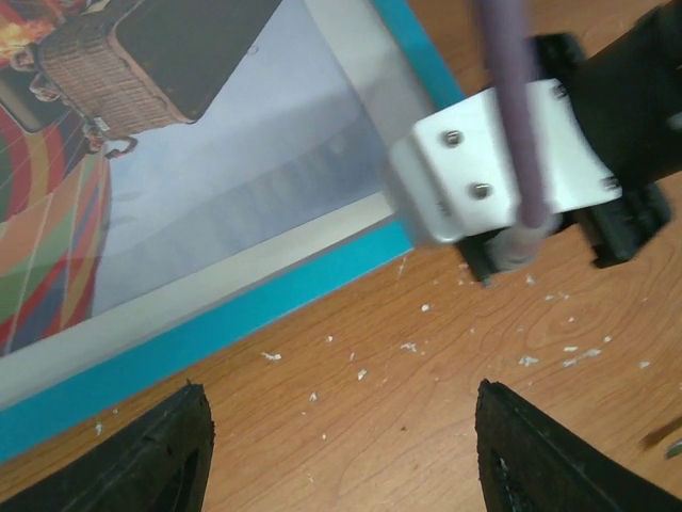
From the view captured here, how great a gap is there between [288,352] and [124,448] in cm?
16.9

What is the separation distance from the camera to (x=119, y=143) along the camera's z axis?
23.4 centimetres

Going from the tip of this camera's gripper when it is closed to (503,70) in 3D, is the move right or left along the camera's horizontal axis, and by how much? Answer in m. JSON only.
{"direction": "right", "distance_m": 0.025}

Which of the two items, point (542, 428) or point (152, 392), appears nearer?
point (542, 428)

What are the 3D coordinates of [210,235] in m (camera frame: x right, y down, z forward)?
(-0.071, -0.012, 0.233)

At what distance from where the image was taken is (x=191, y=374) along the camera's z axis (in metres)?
0.216

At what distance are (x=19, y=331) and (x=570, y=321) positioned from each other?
322 mm

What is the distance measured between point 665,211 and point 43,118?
12.39 inches

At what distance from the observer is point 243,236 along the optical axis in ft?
0.777

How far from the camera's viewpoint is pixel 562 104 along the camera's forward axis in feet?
0.526

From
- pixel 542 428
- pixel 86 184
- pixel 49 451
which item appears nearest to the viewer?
pixel 542 428

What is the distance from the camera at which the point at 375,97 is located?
0.916 feet

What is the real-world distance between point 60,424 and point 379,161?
224 mm

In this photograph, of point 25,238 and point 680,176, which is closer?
point 25,238

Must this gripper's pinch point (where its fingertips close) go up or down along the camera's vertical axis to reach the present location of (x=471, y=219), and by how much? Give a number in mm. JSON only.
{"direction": "up", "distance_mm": 47}

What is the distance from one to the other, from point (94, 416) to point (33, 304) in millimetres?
64

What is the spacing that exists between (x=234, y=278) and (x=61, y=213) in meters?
0.097

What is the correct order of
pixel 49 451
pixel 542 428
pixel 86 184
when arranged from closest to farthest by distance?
pixel 542 428, pixel 49 451, pixel 86 184

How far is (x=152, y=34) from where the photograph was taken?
0.249m

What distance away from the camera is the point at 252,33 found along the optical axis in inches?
10.53

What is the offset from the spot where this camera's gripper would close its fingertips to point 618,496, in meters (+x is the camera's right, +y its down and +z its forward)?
(0.033, -0.005, -0.044)

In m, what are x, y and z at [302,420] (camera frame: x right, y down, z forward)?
(-0.019, 0.087, 0.223)

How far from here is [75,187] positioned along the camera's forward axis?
0.223 metres

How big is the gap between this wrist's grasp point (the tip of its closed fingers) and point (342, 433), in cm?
14.4

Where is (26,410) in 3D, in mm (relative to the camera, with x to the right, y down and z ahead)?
(-144, 71, 191)

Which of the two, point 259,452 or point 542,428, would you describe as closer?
point 542,428

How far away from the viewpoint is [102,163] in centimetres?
23.0
